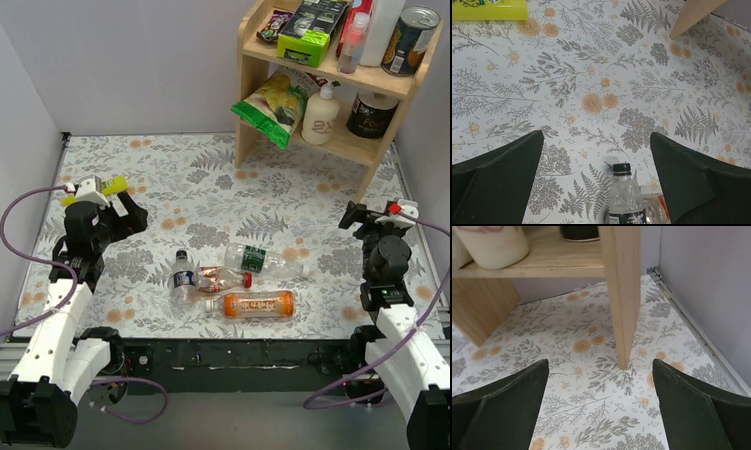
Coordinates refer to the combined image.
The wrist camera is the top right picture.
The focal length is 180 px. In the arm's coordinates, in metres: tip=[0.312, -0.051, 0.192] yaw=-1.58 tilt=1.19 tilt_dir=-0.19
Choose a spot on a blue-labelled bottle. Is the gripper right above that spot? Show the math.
Blue-labelled bottle: at (623, 205)
Where the gripper would land: (553, 150)
Error right in the image ≈ 0.102 m
Error up in the image ≈ -0.081 m
Image right, in the arm's axes = (cos(yaw), sin(yaw)) = (cos(-1.58), sin(-1.58)) = (-0.009, -1.000)
Image up, in the arm's axes = (-sin(yaw), cos(yaw)) = (1.000, -0.009)
Move = error right · image right + error up · image up = 0.102 · (-0.009, -1.000) + (-0.081) · (1.000, -0.009) = (-0.082, -0.101) m
Goal = tip + move = (0.312, -0.051) + (-0.082, -0.101) = (0.230, -0.152) m
Length of the move = √((-0.082)² + (-0.101)²) = 0.130 m
Lined up (within 0.02 m)? 0.130 ≥ 0.02, so no
